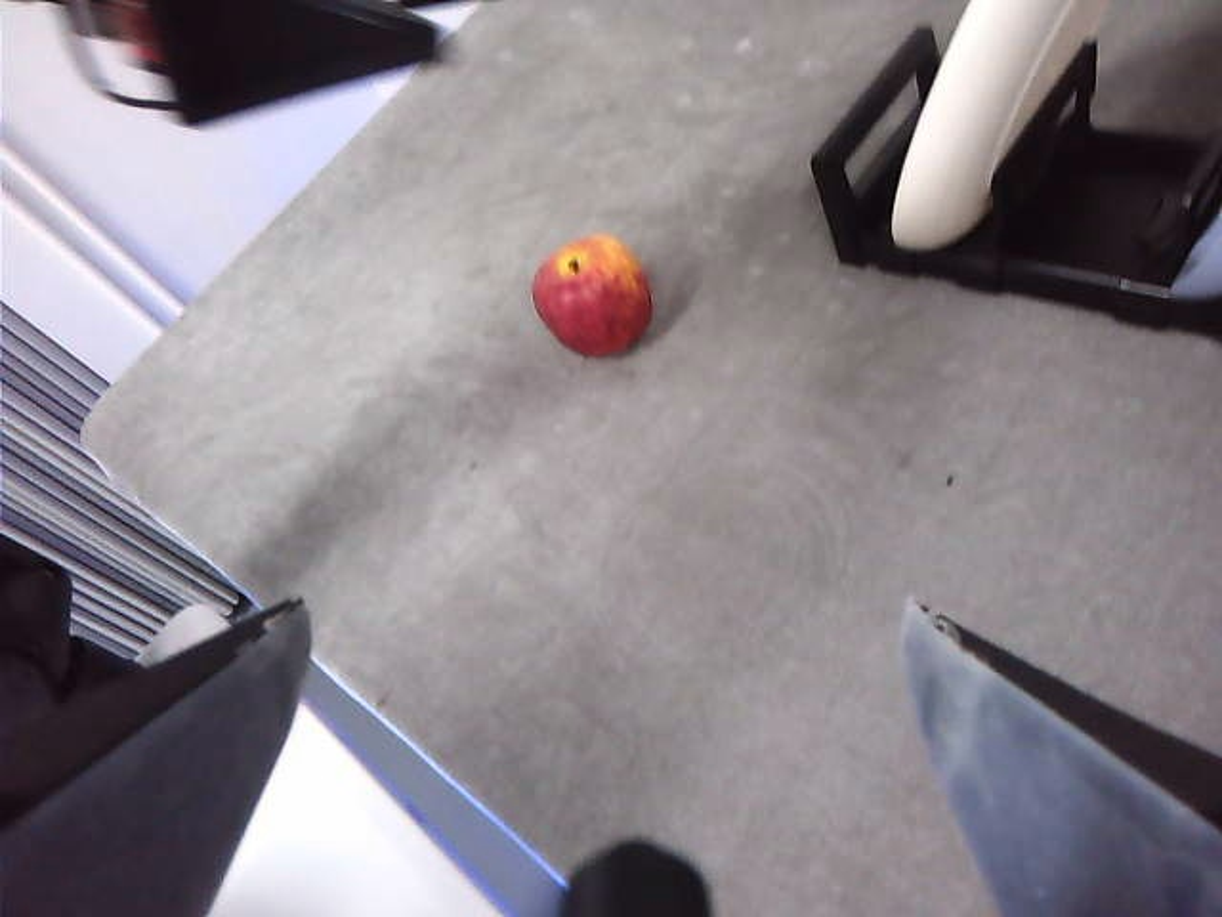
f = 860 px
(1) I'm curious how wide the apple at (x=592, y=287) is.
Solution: about 69mm
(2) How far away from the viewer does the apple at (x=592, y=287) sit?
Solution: about 529mm
